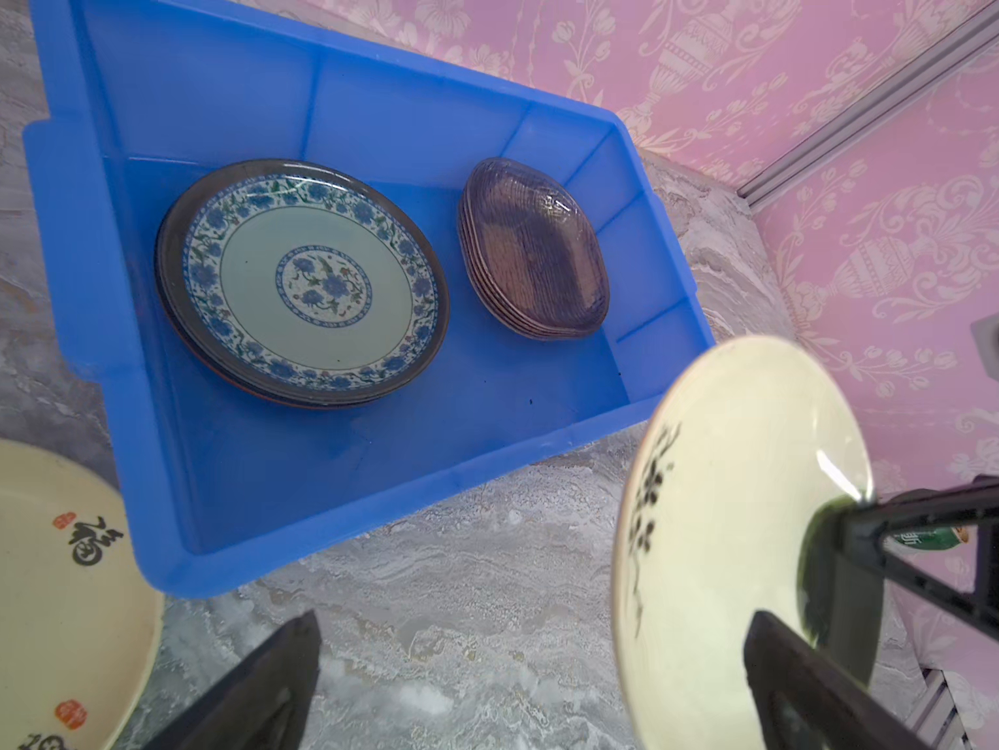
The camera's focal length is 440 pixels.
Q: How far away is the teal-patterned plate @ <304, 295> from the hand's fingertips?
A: The teal-patterned plate @ <304, 295> is 23.5 cm away.
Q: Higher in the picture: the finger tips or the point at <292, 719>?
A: The finger tips are higher in the picture.
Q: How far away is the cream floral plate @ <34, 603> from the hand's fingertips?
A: The cream floral plate @ <34, 603> is 22.4 cm away.
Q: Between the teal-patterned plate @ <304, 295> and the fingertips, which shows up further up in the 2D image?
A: The teal-patterned plate @ <304, 295> is further up in the 2D image.
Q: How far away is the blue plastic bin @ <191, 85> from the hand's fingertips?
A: The blue plastic bin @ <191, 85> is 29.3 cm away.
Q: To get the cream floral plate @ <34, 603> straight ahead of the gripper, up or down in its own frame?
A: To aim directly at the cream floral plate @ <34, 603>, the end effector must shift, in its own frame, down.
